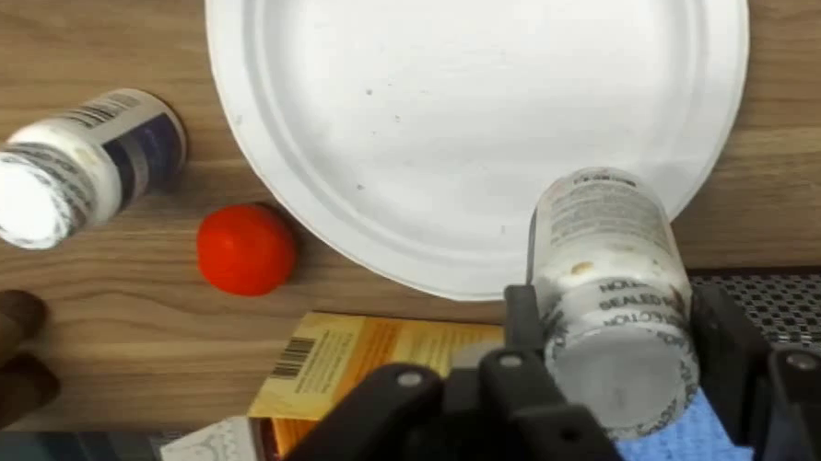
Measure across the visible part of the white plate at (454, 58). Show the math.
Actual size ≈ 21.9 cm
Opposite edges: (221, 101), (740, 101)
Size in pixels = 740 - 221 = 519 px
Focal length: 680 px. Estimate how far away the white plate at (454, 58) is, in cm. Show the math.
Distance = focal length × actual size / size in pixels = 680 × 21.9 / 519 = 28.7 cm
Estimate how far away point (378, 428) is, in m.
0.104
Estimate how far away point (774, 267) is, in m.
0.324
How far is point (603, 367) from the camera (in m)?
0.157
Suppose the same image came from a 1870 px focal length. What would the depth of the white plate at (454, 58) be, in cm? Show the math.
Distance = focal length × actual size / size in pixels = 1870 × 21.9 / 519 = 78.9 cm
